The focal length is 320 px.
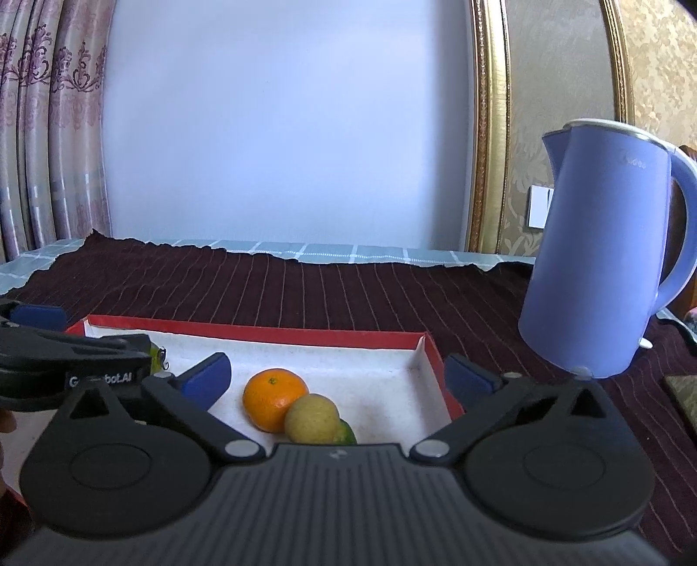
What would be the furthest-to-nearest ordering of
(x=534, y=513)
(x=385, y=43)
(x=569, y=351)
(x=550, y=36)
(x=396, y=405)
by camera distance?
1. (x=385, y=43)
2. (x=550, y=36)
3. (x=569, y=351)
4. (x=396, y=405)
5. (x=534, y=513)

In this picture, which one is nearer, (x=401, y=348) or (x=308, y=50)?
(x=401, y=348)

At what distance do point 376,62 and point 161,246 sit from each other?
2.097ft

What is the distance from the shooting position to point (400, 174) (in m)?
0.747

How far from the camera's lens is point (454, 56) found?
61.0 cm

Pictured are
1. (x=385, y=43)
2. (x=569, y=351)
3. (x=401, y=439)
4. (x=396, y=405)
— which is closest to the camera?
(x=401, y=439)

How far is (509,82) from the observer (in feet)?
1.687

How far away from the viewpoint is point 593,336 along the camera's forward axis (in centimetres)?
21.9

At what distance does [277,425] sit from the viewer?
0.177m

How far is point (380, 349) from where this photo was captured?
9.78 inches

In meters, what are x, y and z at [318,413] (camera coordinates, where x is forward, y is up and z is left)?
(0.145, -0.066, 0.009)

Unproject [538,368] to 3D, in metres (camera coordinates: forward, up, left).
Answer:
(0.246, -0.084, -0.183)

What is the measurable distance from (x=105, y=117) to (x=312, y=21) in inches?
32.61

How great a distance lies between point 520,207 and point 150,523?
2.402ft

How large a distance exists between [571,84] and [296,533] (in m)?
0.820

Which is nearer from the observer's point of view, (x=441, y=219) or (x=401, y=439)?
(x=401, y=439)

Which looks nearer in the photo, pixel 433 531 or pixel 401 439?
pixel 433 531

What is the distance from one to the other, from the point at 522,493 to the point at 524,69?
29.85 inches

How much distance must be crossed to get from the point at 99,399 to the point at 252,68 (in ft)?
2.960

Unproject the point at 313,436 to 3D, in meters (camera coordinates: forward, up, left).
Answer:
(0.140, -0.076, 0.011)

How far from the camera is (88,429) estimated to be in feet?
0.165

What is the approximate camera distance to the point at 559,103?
0.503 m

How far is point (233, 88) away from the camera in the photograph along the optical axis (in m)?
0.756
